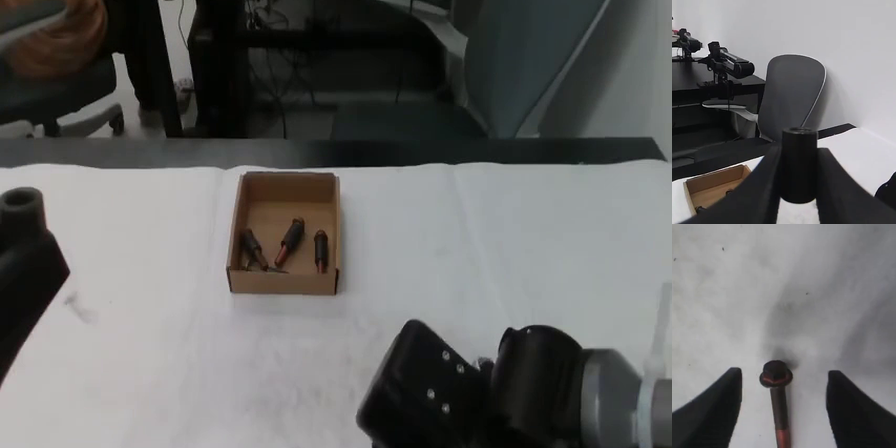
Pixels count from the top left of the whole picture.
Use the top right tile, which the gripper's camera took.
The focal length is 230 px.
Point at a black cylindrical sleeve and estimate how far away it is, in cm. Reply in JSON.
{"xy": [800, 170], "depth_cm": 10.3}
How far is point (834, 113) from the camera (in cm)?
115.9
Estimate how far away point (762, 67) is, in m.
1.599
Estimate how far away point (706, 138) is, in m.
2.162
